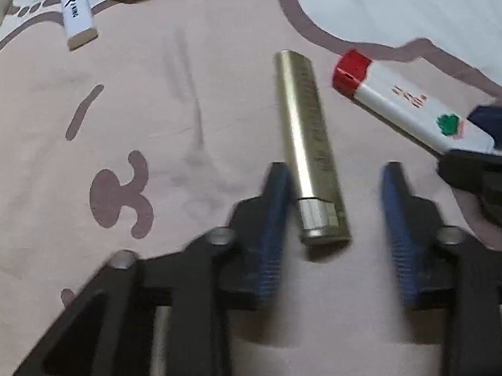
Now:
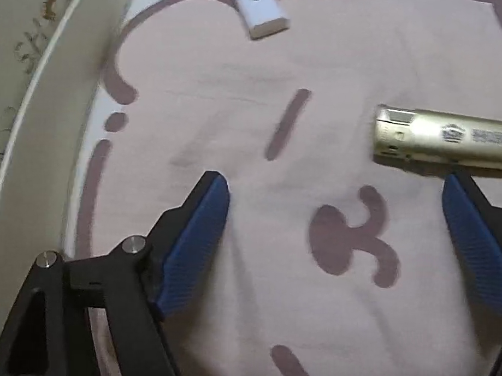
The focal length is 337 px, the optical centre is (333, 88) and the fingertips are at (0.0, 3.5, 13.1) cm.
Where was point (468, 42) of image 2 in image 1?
[241, 24]
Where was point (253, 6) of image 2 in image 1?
[72, 22]
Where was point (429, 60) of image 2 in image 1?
[200, 45]
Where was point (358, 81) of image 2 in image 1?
[141, 71]
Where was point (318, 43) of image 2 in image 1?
[115, 45]
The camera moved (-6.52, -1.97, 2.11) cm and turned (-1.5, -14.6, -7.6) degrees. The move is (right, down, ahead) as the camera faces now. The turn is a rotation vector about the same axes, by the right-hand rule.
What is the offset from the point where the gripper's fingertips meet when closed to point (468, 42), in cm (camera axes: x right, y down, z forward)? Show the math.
In image 1: (241, 24)
Lens distortion: too large to triangulate
Estimated depth ~ 15.6 cm
Right of the camera ~ 6.7 cm
Down from the camera ~ -2.3 cm
Offset = (right, down, depth) - fingertips = (6.7, -2.3, 15.6) - (0.0, 3.5, 13.1) = (6.7, -5.8, 2.5) cm
Is that point where the fingertips would close? no
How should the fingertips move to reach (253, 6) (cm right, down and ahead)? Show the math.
In image 1: (72, 22)
Lens distortion: too large to triangulate
Estimated depth ~ 16.7 cm
Right of the camera ~ -4.1 cm
Down from the camera ~ -4.2 cm
Offset = (right, down, depth) - fingertips = (-4.1, -4.2, 16.7) - (0.0, 3.5, 13.1) = (-4.1, -7.7, 3.6) cm
Is that point where the fingertips would close? no
